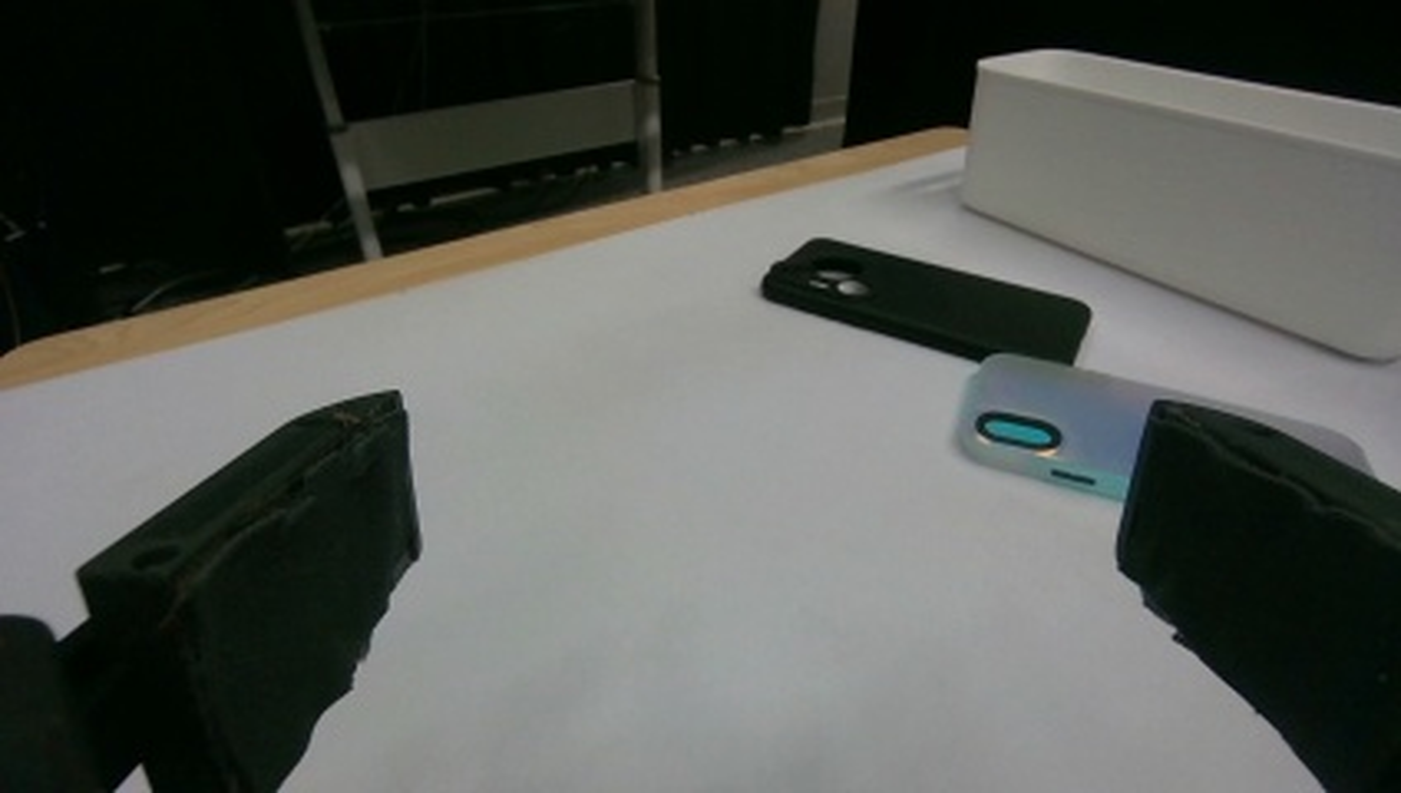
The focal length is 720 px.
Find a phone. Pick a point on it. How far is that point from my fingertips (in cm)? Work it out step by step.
Where the fingertips would meet: at (761, 445), depth ≈ 11.4 cm
Phone: at (969, 315), depth ≈ 36.7 cm
Ahead = object depth − fingertip depth = 36.7 − 11.4 = 25.3 cm
Right of the fingertips ≈ 12.8 cm
Down from the fingertips ≈ -5.0 cm
Straight-line distance = √(ahead² + right² + down²) = √(25.3² + 12.8² + (-5.0)²) = 28.8 cm
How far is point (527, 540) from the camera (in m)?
0.256
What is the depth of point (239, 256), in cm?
157.5
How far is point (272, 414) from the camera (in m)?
0.313
